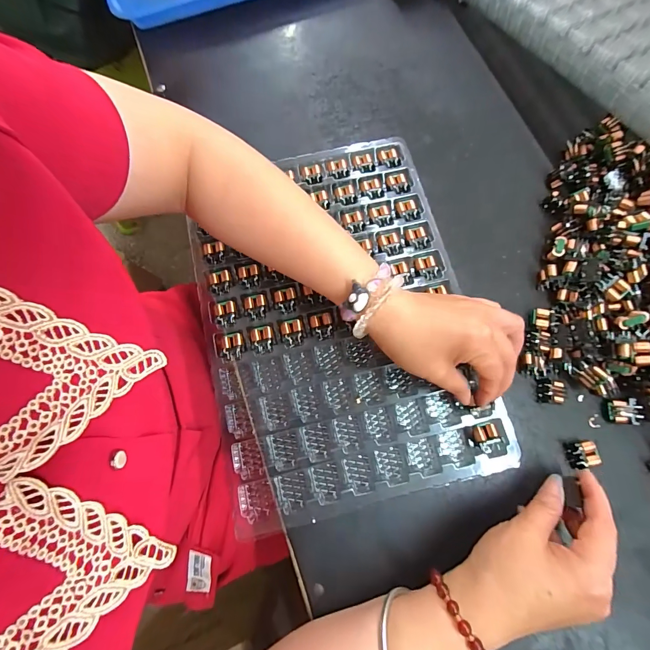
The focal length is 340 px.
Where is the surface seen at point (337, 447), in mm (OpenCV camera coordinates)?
(10, 106, 295)

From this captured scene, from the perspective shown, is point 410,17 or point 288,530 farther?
point 410,17

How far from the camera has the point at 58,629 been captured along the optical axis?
16.9 cm

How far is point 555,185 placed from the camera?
35.6cm

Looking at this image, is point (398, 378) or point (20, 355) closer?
point (20, 355)

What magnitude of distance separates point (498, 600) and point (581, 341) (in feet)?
0.701

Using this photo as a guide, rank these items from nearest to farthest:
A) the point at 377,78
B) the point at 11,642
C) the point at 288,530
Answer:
the point at 11,642, the point at 288,530, the point at 377,78

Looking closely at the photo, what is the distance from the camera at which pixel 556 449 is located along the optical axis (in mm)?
296

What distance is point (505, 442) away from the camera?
28.5cm

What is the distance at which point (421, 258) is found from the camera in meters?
0.333

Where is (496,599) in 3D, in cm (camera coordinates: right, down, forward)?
(10.9, 17.4, 21.6)

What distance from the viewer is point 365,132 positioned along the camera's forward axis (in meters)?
0.387

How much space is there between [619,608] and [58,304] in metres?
0.445

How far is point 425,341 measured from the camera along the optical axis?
0.793 ft

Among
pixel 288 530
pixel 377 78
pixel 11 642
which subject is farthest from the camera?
pixel 377 78

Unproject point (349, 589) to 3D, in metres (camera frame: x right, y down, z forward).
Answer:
(0.019, 0.205, 0.265)

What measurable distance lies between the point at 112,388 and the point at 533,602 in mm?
291

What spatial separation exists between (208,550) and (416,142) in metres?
0.486

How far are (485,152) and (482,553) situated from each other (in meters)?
0.388

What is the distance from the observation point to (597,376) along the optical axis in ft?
0.960

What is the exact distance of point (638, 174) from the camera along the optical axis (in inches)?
13.28

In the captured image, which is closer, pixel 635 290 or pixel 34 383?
pixel 34 383

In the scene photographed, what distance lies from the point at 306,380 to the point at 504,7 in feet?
1.500
